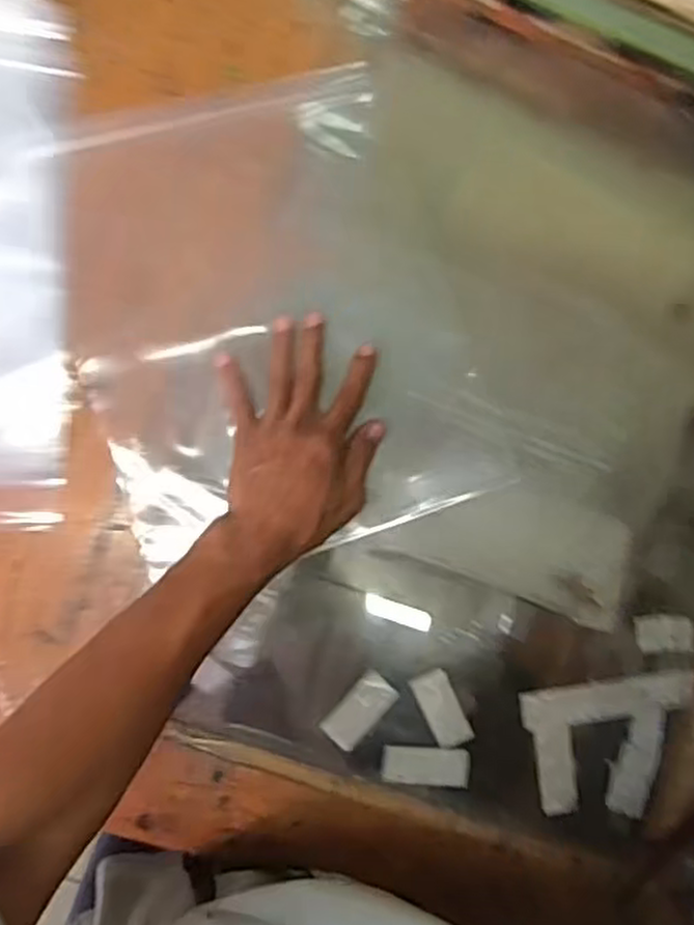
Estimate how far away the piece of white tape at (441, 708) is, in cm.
56.5
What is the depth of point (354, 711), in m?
0.56
